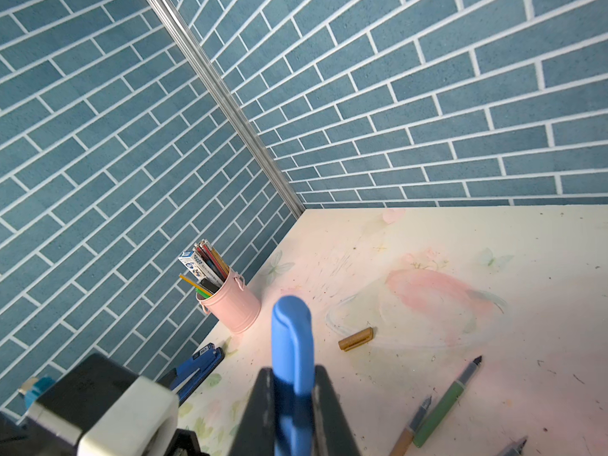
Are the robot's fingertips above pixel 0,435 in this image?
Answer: Yes.
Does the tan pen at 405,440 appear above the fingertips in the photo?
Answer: No.
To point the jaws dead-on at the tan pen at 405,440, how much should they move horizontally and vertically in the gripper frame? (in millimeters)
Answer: Right 132 millimeters, then down 265 millimeters.
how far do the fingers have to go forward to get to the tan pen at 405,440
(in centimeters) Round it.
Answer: 12 centimeters.
